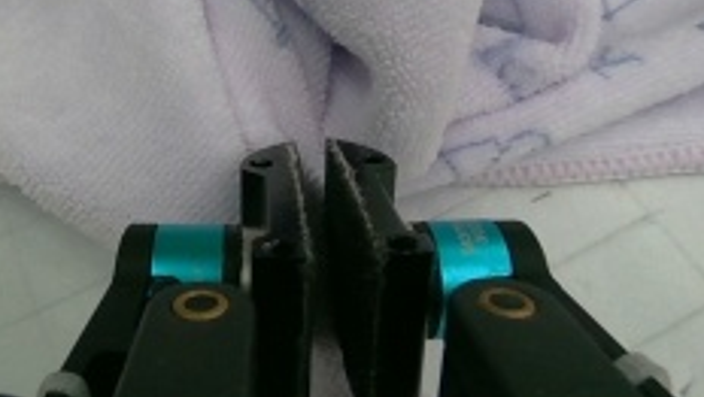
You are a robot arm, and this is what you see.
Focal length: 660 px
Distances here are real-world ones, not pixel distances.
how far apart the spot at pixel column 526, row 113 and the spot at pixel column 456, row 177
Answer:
Just about 1.2 in.
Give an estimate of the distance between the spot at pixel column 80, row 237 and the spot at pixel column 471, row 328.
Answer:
About 3.5 in, straight-line.
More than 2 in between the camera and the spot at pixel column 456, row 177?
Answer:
Yes.
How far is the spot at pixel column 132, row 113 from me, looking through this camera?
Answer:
That's 4.2 in.
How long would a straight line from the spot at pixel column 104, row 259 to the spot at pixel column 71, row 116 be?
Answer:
Around 1.2 in.
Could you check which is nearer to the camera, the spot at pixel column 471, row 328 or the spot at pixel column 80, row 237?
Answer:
The spot at pixel column 471, row 328 is closer to the camera.
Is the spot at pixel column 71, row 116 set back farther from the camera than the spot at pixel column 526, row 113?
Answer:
No.
